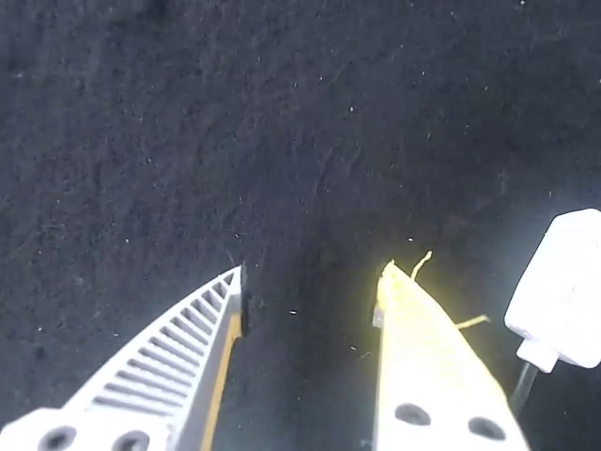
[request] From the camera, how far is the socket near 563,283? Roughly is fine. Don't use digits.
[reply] fourteen centimetres
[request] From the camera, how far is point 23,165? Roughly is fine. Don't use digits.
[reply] sixteen centimetres
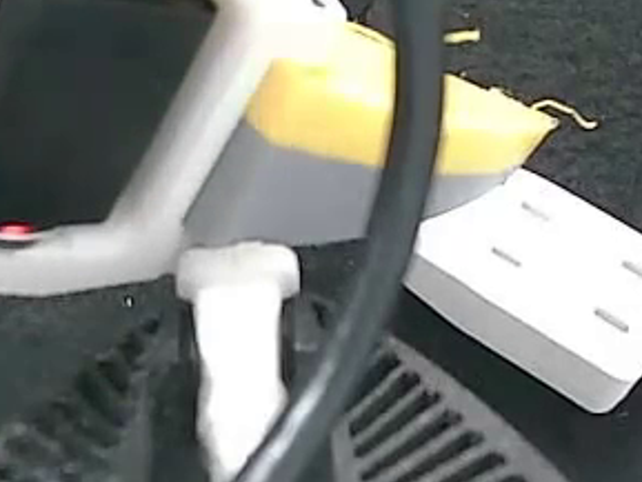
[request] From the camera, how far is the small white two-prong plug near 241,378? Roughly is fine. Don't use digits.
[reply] twelve centimetres
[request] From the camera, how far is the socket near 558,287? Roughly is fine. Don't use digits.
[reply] eighteen centimetres
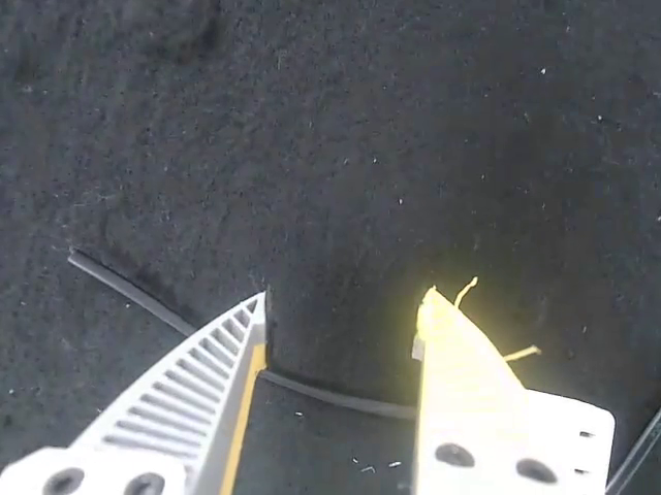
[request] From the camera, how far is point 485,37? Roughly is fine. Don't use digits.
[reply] eighteen centimetres
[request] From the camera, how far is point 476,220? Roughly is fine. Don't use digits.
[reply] seventeen centimetres
